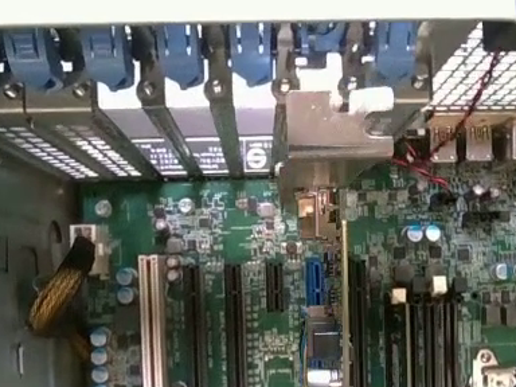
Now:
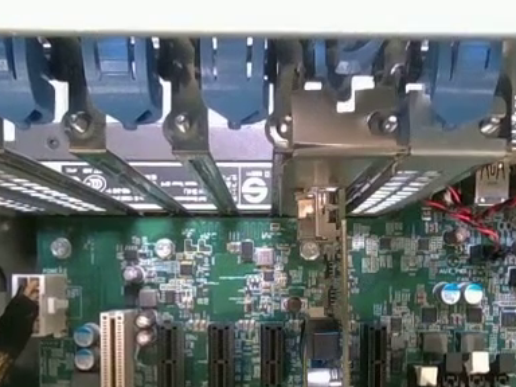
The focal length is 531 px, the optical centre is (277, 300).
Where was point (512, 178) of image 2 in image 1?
[458, 139]
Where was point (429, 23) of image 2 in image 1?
[362, 13]
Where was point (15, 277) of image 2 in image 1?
[72, 227]
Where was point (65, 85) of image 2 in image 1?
[138, 62]
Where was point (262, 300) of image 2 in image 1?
[265, 245]
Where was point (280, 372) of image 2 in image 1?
[282, 301]
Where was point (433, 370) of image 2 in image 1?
[402, 290]
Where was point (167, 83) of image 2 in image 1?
[206, 60]
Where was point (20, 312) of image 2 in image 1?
[84, 246]
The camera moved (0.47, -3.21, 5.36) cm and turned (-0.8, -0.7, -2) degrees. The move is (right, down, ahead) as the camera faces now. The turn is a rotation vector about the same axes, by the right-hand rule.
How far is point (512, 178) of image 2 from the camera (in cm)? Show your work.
Match in image 1: (458, 139)
Lens distortion: small
Without the rotation = (458, 139) rotated by (0.8, 0.7, 2) degrees = (472, 137)
Parallax in y = 137 - 178 = -41 px
Pixels from centre = 137 - 300 = -163 px
Depth = (focal length · move down - pixels from centre · move ahead) / parallax = (531 · (-3.21) - (-163) · 5.36) / (-41) = (-1704.51 - (-873.68)) / (-41) = -830.83 / (-41) = 20.3 cm
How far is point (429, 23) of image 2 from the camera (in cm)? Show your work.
Match in image 1: (362, 13)
Lens distortion: small
Without the rotation = (362, 13) rotated by (0.8, 0.7, 2) degrees = (380, 6)
Parallax in x = 380 - 429 = -49 px
Pixels from centre = 380 - 277 = 103 px
Depth = (focal length · move right - pixels from centre · move ahead) / parallax = (531 · 0.47 - 103 · 5.36) / (-49) = (249.57 - 552.08) / (-49) = -302.51 / (-49) = 6.2 cm
